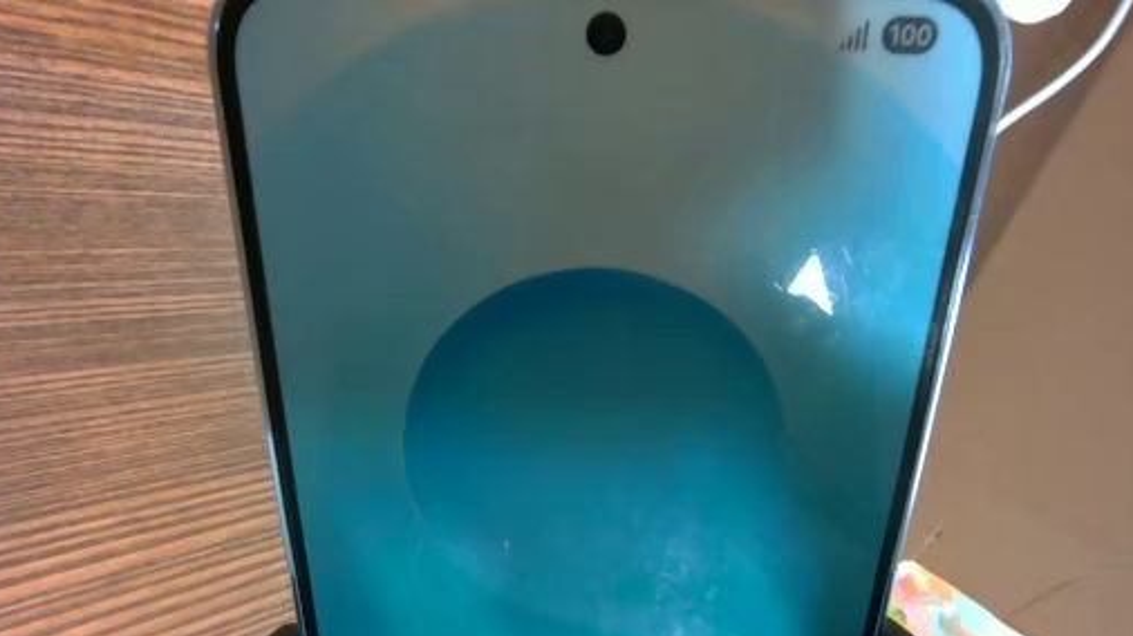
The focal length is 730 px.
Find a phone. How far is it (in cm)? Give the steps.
Pixel: (607, 211)
Opposite edges: (265, 403), (932, 403)
Span in pixels = 932 - 265 = 667 px
Actual span ≈ 7.3 cm
Depth = focal length * actual span / span in pixels = 730 * 7.3 / 667 = 8.0 cm
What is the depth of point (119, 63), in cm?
15.5
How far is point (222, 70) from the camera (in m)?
0.068
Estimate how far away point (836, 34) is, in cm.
6.7
